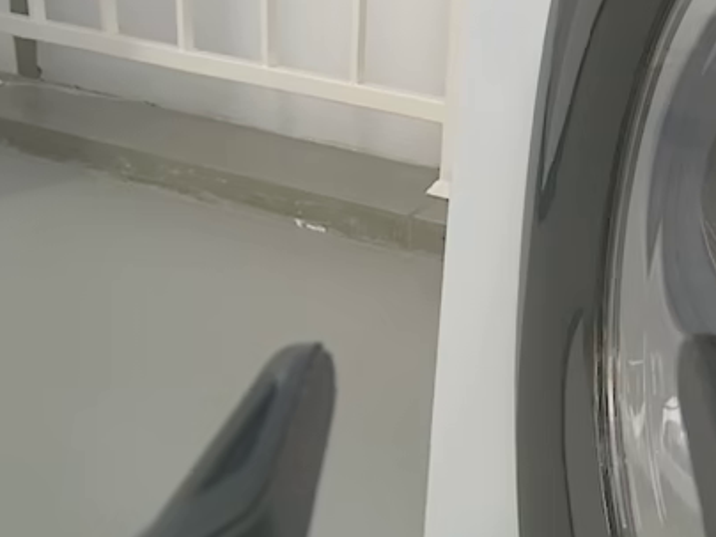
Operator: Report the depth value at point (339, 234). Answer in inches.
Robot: 63.1 in
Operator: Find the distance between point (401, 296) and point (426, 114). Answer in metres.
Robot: 0.373 m
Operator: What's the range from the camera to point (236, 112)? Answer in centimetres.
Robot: 183.9 cm
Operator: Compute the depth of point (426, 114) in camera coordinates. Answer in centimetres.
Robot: 156.7 cm
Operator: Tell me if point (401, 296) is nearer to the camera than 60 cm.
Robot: no
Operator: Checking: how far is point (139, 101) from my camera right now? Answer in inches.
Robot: 77.3 in
